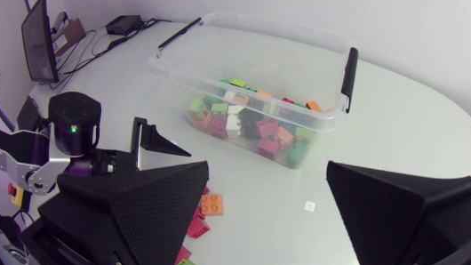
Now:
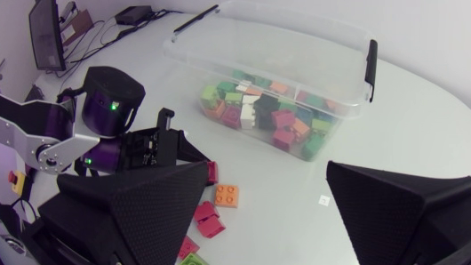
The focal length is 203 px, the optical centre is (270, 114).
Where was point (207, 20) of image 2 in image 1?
[191, 33]
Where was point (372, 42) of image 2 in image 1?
[352, 50]
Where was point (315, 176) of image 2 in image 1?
[302, 183]
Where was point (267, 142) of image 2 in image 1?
[252, 151]
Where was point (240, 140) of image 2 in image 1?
[227, 149]
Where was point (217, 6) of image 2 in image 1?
[200, 19]
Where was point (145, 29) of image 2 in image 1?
[135, 39]
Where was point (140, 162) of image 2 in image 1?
hidden
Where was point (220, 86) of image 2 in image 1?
[206, 98]
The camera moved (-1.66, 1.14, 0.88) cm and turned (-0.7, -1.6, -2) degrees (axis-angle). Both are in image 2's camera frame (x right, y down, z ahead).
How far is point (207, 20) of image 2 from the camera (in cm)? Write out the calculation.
Match in image 1: (191, 33)
Lens distortion: too large to triangulate
Estimated depth ≈ 31.1 cm
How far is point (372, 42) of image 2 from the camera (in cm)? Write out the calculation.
Match in image 1: (352, 50)
Lens distortion: too large to triangulate
Estimated depth ≈ 24.4 cm
